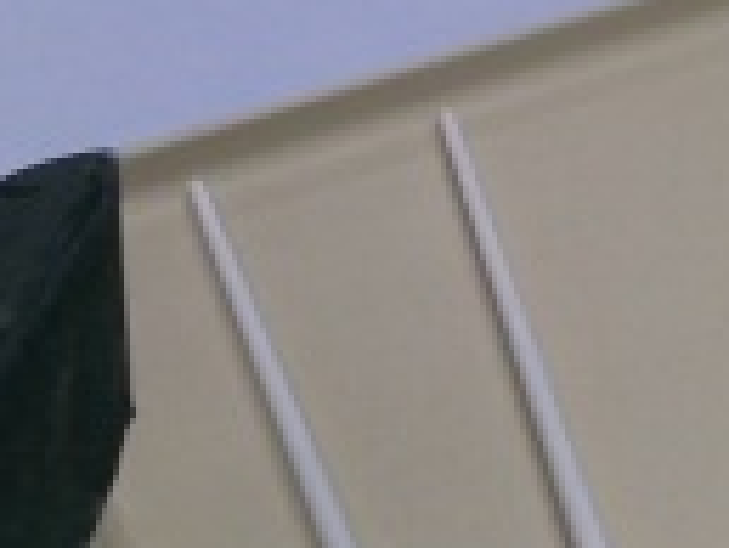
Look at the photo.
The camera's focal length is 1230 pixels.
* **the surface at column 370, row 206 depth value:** 27.1 cm.
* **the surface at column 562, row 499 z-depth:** 23.0 cm.
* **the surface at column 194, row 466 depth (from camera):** 23.0 cm.
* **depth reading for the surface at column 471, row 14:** 31.7 cm.
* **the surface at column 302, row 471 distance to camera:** 22.9 cm.
